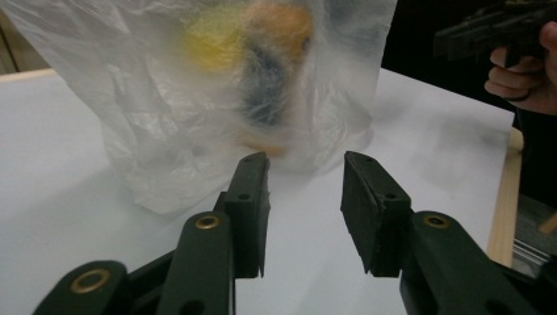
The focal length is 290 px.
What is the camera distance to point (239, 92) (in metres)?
0.23

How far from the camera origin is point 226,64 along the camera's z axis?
208 millimetres

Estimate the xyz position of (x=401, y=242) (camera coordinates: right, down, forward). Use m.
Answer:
(0.032, 0.022, 0.073)

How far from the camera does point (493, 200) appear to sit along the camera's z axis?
284 millimetres

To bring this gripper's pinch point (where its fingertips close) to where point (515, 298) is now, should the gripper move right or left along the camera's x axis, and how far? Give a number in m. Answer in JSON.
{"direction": "right", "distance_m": 0.030}

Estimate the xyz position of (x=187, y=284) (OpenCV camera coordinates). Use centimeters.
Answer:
(-1.7, 2.4, 5.4)

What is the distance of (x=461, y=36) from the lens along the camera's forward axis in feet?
0.92

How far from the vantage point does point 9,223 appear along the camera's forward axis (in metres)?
0.20

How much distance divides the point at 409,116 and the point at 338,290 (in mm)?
307

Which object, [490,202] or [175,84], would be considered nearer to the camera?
[175,84]

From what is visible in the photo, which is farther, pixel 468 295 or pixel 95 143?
pixel 95 143

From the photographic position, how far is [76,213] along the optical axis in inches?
8.25

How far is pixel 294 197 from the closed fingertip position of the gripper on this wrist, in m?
0.14

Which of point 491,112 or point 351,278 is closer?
point 351,278

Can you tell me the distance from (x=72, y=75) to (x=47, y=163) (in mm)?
137

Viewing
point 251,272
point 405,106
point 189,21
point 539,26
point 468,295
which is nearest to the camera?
point 468,295

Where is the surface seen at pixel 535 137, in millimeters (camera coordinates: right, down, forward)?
(330, -27, 364)

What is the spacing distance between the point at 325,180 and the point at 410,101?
0.27 metres

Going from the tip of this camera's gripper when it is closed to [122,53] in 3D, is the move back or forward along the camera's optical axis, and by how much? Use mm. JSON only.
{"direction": "forward", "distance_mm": 33}

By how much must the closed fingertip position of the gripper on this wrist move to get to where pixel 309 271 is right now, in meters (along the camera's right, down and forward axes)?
(0.011, 0.070, 0.082)

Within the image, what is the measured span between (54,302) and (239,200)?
0.04 m

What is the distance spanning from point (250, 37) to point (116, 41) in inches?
3.79

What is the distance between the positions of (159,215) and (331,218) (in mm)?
136

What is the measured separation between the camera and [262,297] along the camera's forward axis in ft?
0.58

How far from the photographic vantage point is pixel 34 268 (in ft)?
0.57

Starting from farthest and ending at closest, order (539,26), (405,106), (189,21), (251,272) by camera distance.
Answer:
1. (405,106)
2. (539,26)
3. (189,21)
4. (251,272)

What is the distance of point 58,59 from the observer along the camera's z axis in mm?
151
